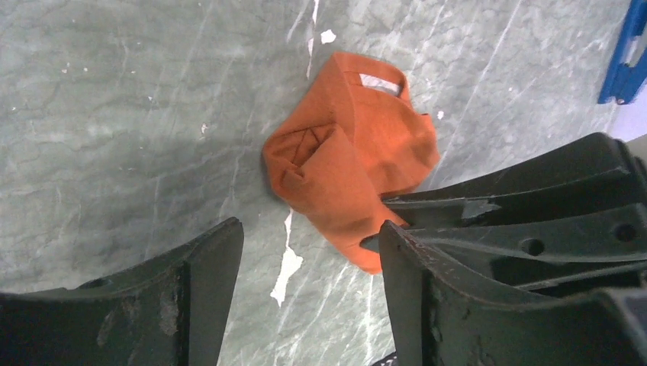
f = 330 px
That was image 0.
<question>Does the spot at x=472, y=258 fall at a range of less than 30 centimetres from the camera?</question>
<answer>yep</answer>
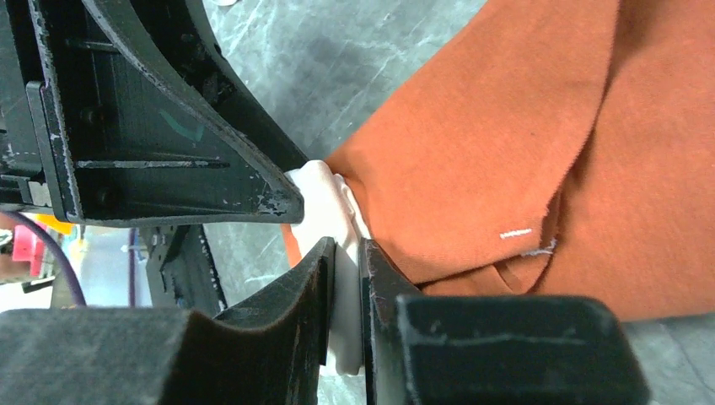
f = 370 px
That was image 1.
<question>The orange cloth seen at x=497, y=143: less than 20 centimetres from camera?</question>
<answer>yep</answer>
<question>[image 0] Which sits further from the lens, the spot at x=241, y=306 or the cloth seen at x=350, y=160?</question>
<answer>the spot at x=241, y=306</answer>
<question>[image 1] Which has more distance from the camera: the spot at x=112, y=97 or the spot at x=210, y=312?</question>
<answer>the spot at x=210, y=312</answer>
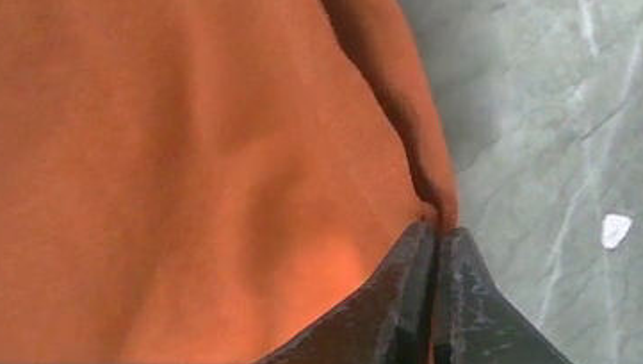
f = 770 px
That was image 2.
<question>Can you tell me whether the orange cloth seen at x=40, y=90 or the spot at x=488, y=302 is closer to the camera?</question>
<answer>the spot at x=488, y=302</answer>
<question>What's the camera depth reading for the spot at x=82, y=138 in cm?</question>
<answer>about 18.3 centimetres</answer>
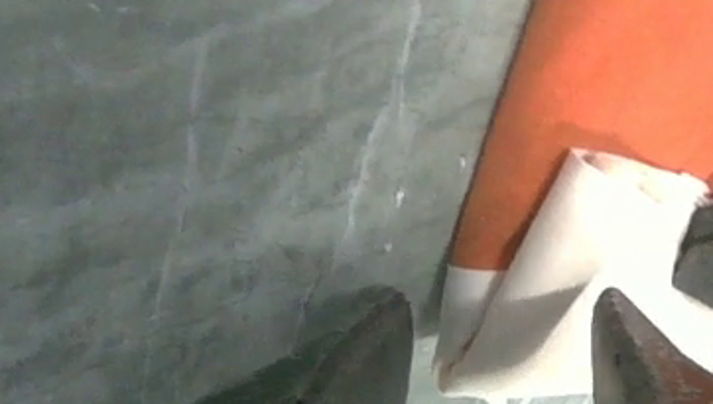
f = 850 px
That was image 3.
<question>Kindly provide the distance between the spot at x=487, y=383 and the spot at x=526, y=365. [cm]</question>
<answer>about 0.8 centimetres</answer>
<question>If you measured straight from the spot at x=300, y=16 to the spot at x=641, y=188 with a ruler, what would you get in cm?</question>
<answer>about 7.9 centimetres</answer>
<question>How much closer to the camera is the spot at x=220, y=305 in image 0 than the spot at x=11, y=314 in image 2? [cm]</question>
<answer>7.5 centimetres</answer>
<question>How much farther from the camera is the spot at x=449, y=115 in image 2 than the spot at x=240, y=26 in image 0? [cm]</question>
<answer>6.2 centimetres</answer>
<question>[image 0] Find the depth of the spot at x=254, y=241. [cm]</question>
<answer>about 17.2 centimetres</answer>
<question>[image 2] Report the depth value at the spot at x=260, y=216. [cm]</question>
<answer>about 18.8 centimetres</answer>
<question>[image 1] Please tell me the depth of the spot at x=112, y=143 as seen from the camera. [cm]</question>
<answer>about 13.5 centimetres</answer>
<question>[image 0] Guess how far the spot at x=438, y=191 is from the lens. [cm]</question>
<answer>about 17.9 centimetres</answer>
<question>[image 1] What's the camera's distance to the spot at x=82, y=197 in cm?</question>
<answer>about 12.8 centimetres</answer>
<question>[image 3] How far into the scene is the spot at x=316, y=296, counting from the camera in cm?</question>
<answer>about 14.3 centimetres</answer>
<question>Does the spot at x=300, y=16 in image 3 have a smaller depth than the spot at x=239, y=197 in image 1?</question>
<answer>yep</answer>
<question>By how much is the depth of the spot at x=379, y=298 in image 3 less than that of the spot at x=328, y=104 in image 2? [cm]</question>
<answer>2.7 centimetres</answer>
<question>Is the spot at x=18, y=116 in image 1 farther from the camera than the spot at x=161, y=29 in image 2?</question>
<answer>nope</answer>
